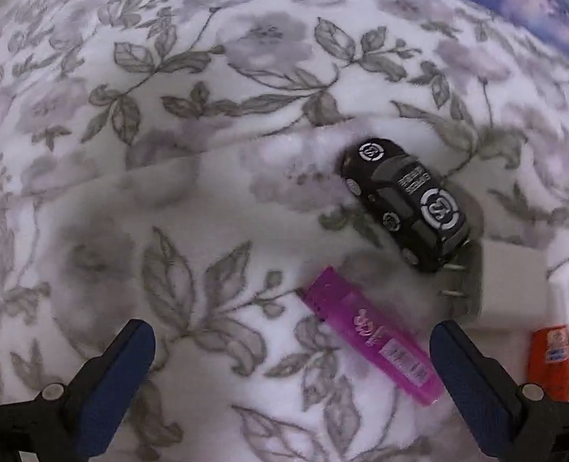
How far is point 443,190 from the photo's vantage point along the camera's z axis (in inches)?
5.22

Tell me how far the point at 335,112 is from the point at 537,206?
13.9cm

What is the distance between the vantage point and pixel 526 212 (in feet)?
0.507

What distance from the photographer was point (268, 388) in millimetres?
133

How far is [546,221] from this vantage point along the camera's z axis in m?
0.153

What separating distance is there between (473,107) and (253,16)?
171 millimetres

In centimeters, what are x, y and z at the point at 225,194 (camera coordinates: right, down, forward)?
(-2.9, -1.8, 15.9)

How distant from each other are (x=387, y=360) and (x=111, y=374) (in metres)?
0.107

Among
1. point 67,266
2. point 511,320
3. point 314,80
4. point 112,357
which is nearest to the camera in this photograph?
point 112,357

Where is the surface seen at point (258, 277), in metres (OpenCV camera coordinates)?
(-0.012, 0.022, 0.148)

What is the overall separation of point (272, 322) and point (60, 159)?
16.6 centimetres

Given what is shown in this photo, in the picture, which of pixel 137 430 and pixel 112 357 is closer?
pixel 112 357

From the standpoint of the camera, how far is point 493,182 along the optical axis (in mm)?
160

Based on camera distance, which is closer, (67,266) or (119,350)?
(119,350)

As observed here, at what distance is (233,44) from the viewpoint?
195 mm

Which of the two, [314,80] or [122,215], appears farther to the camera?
[314,80]

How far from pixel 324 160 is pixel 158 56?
0.145 meters

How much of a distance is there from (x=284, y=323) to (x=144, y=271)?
7.3cm

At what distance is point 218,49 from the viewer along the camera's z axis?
0.194 m

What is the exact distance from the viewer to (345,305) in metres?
0.134

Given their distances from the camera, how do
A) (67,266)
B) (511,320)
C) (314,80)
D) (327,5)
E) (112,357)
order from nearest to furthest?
(112,357)
(511,320)
(67,266)
(314,80)
(327,5)

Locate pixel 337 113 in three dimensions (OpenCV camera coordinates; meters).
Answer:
(0.030, -0.067, 0.175)

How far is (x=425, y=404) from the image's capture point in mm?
123
